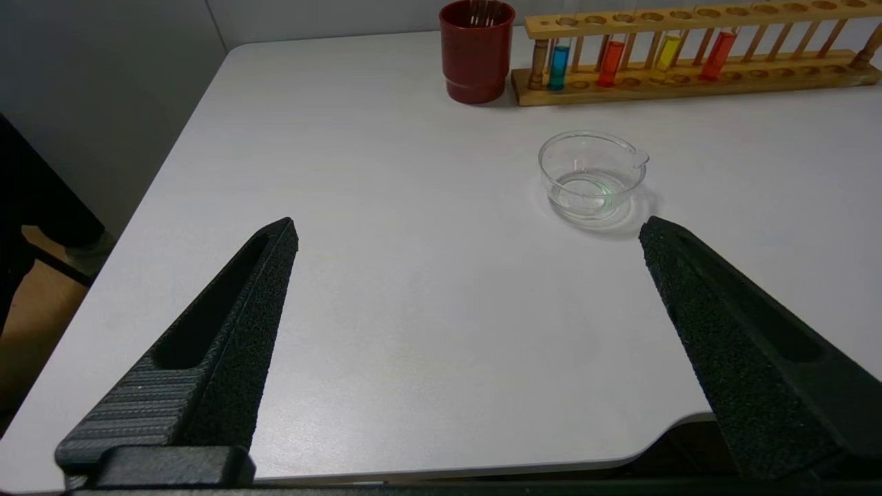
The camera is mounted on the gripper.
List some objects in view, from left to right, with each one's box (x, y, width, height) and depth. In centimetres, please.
dark red cup: [439, 0, 76, 103]; 47.5 cm
wooden test tube rack: [511, 0, 371, 106]; 55.0 cm
clear glass dish: [539, 131, 110, 92]; 41.9 cm
test tube: [547, 0, 30, 90]; 47.9 cm
test tube: [597, 39, 27, 48]; 47.8 cm
test tube: [649, 1, 45, 83]; 48.1 cm
test tube: [699, 28, 38, 53]; 48.3 cm

